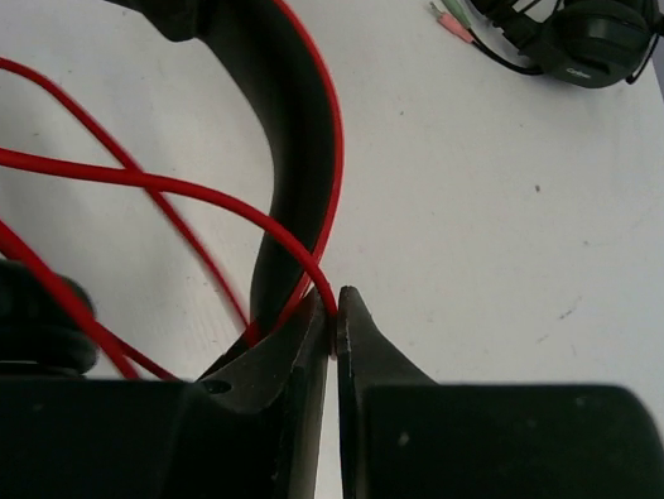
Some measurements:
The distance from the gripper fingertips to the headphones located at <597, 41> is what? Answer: About 34.8 cm
